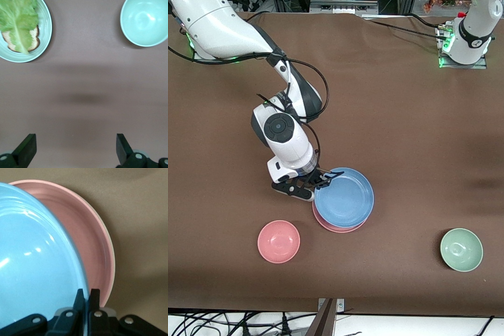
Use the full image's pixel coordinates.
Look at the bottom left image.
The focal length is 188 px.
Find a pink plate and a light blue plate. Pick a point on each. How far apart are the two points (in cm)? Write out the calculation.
Pink plate: pixel (91, 241), depth ≈ 23.1 cm
Light blue plate: pixel (9, 261), depth ≈ 17.5 cm
Gap in the image plane ≈ 7.6 cm
Depth gap = 23.1 - 17.5 = 5.6 cm
Total distance = √(gap in the image plane² + depth gap²) = √(7.6² + 5.6²) = 9.4 cm
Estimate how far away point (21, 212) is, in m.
0.162
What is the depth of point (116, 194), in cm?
23.5
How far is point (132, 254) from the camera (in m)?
0.237
